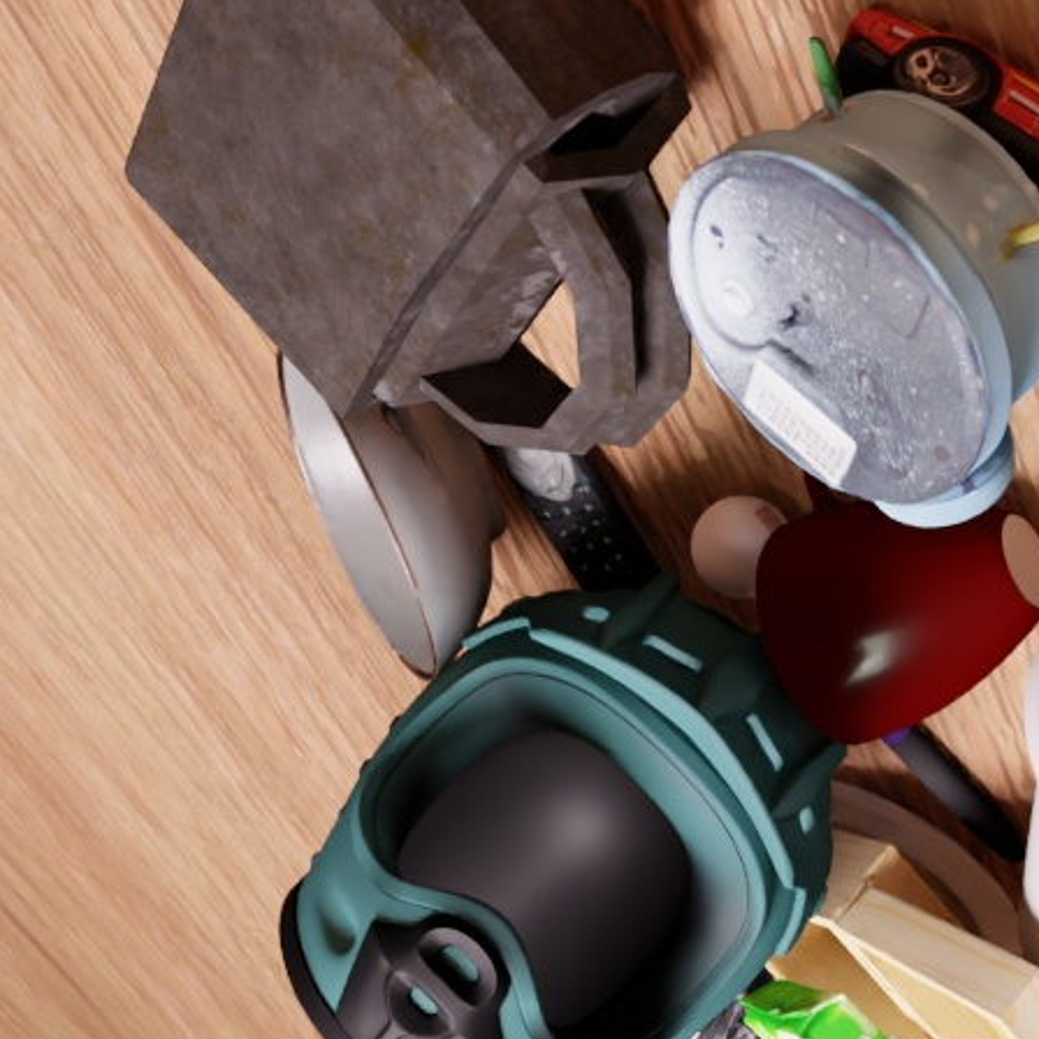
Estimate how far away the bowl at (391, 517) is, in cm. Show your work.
Edge pixels: (294, 366), (418, 675)
Physical size ≈ 13.8 cm
Size in the image = √((418 − 294)² + (675 − 366)²) = 333 px
Focal length ≈ 2130 px
Distance = focal length × physical size / size in the image = 2130 × 13.8 / 333 = 88.3 cm
